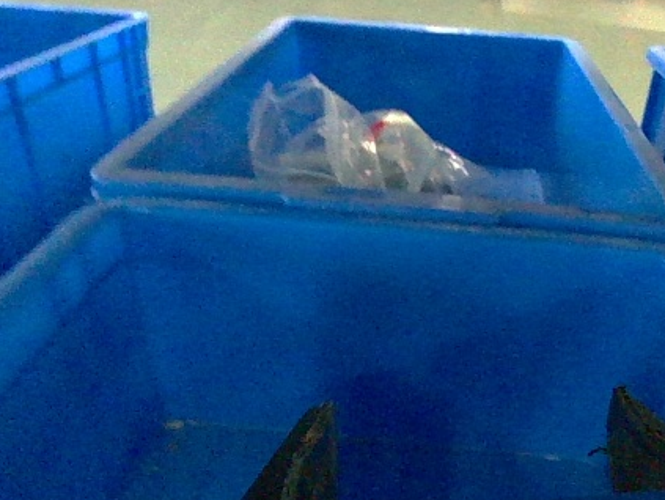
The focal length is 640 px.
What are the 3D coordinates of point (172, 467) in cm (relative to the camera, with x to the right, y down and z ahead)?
(-9.6, 13.2, 39.1)

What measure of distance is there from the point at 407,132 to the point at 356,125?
96mm

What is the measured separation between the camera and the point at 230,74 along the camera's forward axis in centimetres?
57.6

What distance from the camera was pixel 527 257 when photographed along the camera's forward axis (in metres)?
0.327

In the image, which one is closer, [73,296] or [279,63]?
[73,296]

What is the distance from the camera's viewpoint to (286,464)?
0.080m

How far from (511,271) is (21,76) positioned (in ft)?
1.495

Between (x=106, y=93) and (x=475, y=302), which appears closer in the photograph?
(x=475, y=302)

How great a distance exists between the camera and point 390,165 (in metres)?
0.617

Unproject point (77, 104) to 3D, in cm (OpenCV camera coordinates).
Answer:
(-24.5, -14.0, 66.2)

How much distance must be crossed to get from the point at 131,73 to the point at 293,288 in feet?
1.643

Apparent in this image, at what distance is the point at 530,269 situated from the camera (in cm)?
33.0

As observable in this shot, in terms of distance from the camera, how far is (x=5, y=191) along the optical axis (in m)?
0.568

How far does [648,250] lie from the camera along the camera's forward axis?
1.022ft

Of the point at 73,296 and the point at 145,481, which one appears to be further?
the point at 145,481

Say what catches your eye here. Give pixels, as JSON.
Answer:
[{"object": "clear plastic bag", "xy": [354, 147]}]

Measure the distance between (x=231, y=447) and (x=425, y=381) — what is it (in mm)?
129

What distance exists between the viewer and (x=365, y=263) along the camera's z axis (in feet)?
1.133
